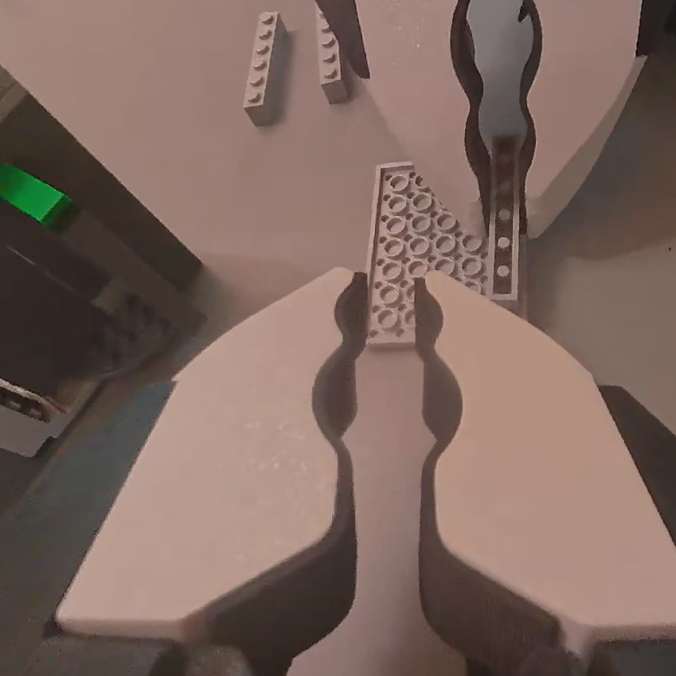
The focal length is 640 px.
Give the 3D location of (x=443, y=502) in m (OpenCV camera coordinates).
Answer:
(0.013, 0.019, 0.075)

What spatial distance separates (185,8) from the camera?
0.289 m

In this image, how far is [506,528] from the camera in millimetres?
72

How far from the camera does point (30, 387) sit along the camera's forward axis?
0.204 meters

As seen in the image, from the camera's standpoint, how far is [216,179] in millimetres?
240

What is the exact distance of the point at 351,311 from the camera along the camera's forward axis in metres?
0.121

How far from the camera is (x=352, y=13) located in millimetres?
146

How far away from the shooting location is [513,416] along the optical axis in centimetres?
8.8

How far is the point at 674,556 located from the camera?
6.7cm

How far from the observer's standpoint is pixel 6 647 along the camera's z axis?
0.064 metres

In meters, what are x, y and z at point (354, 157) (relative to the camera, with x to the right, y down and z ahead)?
(0.007, -0.063, 0.223)
